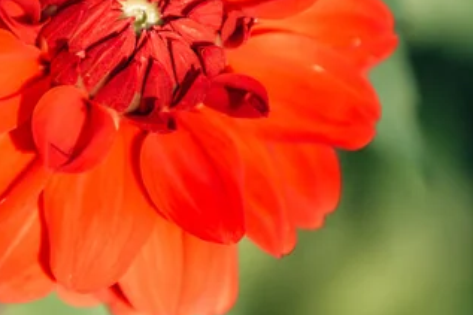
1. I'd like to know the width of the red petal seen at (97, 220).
1.8cm
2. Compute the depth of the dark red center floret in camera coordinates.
22.8cm
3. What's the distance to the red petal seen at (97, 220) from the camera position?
21.4cm
